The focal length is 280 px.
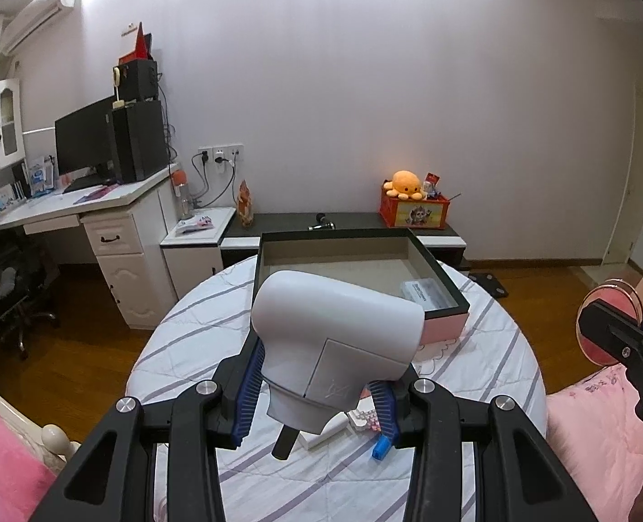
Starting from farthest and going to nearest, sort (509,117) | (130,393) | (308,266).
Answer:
(509,117) → (308,266) → (130,393)

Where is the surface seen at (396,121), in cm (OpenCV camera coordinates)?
(38.9, -71.8, 128.5)

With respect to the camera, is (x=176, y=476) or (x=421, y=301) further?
(x=421, y=301)

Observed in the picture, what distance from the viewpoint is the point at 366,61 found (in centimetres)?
111.3

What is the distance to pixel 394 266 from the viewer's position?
50.4cm

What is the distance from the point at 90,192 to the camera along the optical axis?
0.970 meters

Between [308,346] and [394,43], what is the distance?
152.9cm

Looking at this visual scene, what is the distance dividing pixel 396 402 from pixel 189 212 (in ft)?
4.883

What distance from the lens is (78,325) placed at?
118.5 centimetres

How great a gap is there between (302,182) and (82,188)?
1236 mm

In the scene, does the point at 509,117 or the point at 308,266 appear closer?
the point at 308,266

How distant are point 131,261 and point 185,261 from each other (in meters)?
0.265

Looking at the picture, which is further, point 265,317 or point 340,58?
point 340,58

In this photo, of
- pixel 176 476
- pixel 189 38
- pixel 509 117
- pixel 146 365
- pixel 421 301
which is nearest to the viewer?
pixel 176 476

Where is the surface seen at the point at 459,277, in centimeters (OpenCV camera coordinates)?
(25.6, 3.1, 47.5)

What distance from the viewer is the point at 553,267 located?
1.839m

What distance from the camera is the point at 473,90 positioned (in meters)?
1.178

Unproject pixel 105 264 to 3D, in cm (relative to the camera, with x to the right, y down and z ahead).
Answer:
(-97.9, 1.4, 99.5)

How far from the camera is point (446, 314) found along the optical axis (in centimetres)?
32.7

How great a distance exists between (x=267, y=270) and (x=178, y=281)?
100.0 cm

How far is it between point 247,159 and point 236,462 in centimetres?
137.6

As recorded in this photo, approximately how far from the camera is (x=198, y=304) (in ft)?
1.327

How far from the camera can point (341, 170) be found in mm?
1412
